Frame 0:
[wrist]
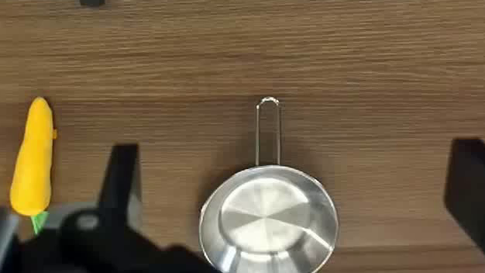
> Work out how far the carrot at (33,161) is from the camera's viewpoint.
50.6 centimetres
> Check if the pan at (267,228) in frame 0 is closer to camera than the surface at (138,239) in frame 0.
nope
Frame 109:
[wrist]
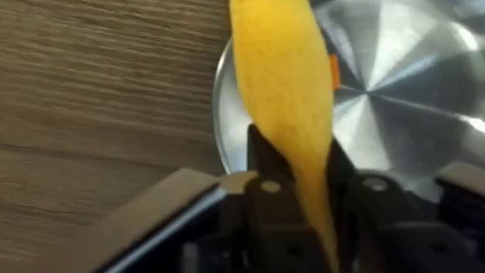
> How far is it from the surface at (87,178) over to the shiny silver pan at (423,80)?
16.9 centimetres
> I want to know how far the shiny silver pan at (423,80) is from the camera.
25.0 centimetres
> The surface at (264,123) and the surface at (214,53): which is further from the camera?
the surface at (214,53)
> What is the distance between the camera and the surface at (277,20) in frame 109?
16.3 centimetres
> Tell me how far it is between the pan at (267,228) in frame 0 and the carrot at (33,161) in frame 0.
23.9 centimetres
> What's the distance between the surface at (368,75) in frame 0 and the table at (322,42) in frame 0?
5.6 centimetres
